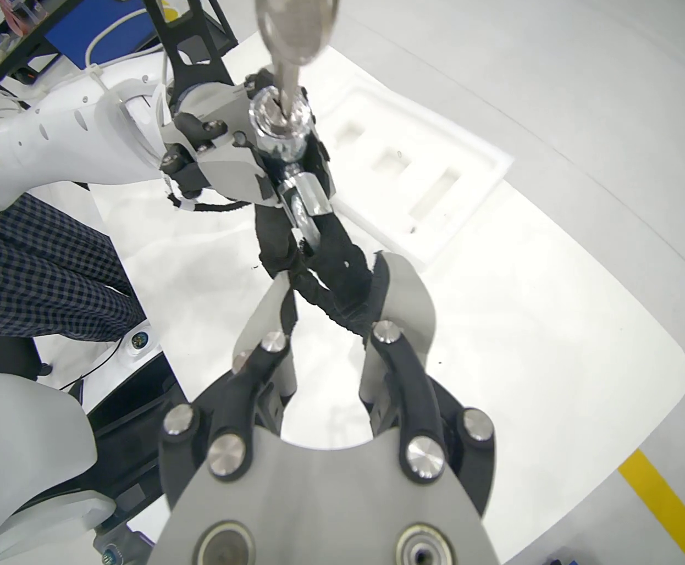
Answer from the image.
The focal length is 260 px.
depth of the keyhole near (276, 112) 8.1 cm
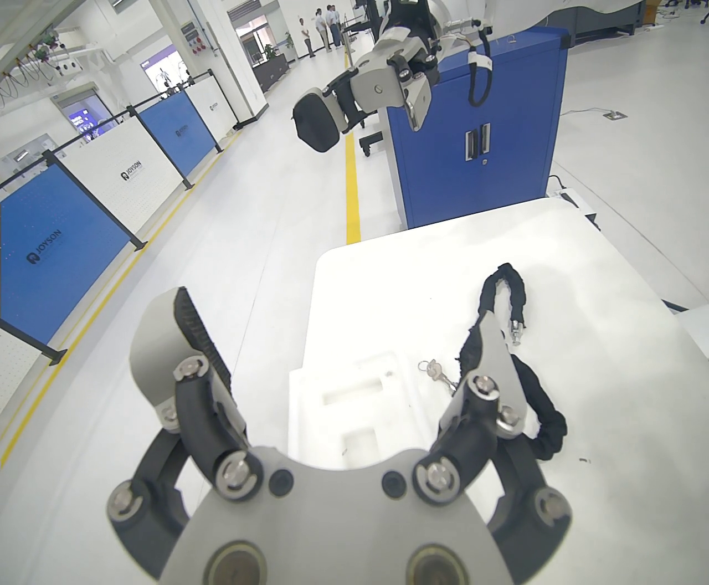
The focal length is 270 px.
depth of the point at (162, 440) 7.8 cm
